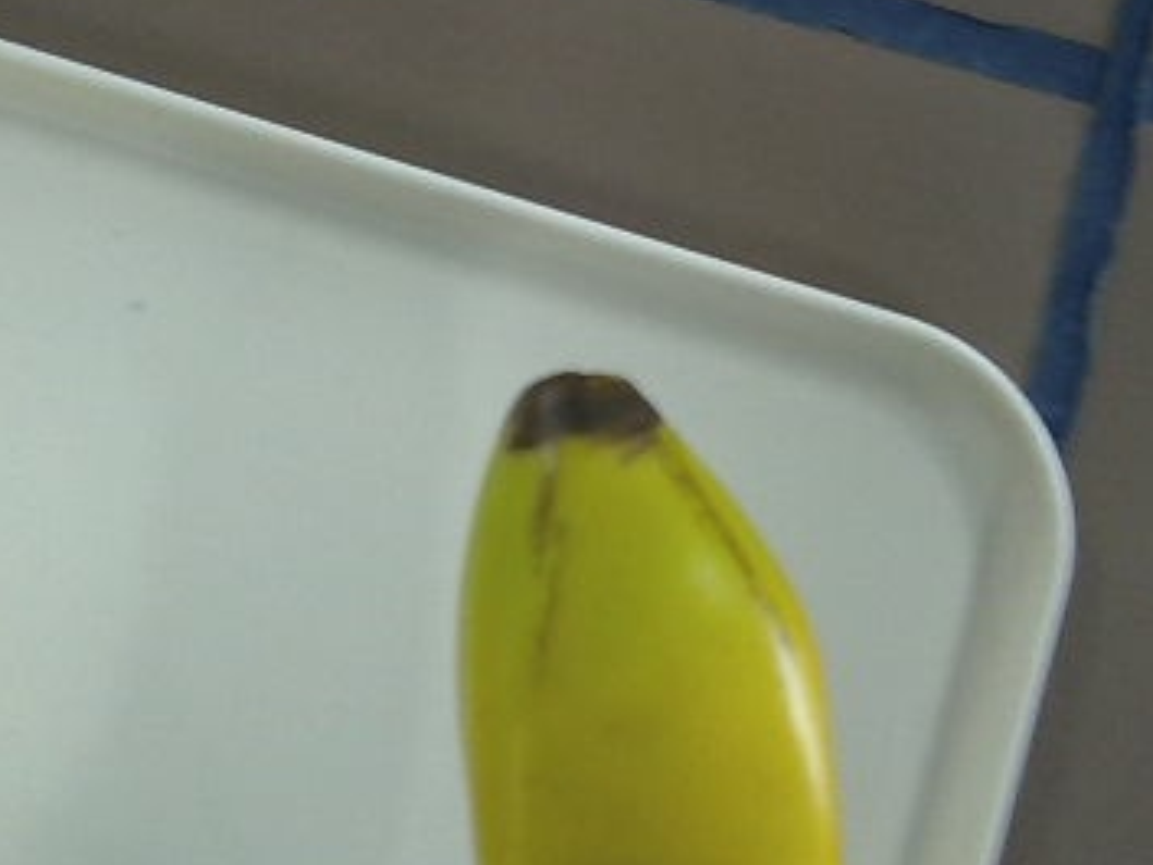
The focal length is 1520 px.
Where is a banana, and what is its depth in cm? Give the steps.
Location: (641, 693)
Edge pixels: (465, 731), (824, 704)
Apparent size = sqrt((824 - 465)^2 + (731 - 704)^2) = 360 px
Real size ≈ 3.7 cm
Distance = focal length * real size / apparent size = 1520 * 3.7 / 360 = 15.6 cm
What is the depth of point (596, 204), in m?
0.26
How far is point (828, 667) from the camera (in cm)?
24.9
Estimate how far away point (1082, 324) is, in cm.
25.5
